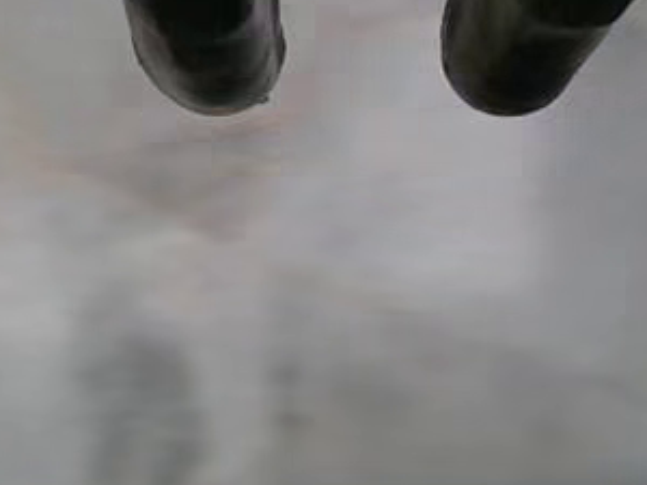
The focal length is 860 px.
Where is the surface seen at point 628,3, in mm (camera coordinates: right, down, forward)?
(26, -20, 70)

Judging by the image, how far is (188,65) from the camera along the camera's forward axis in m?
0.082

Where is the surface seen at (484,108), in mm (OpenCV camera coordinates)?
(19, -16, 100)

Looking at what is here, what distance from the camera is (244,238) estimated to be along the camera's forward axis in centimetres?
64.9

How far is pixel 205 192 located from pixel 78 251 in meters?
0.102

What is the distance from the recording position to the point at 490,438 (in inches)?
30.13

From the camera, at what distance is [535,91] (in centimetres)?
9.1

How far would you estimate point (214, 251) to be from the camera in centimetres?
64.9

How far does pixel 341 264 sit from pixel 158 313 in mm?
142

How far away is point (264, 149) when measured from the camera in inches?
24.92

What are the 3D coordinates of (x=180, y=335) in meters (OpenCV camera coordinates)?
(-0.107, 0.069, 0.664)

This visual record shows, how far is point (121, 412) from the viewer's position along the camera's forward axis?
0.681 meters

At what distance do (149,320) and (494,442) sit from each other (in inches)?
12.63

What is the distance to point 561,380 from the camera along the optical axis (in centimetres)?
75.9

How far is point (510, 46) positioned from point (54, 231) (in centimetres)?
59.3

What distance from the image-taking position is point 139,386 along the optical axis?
0.675 metres
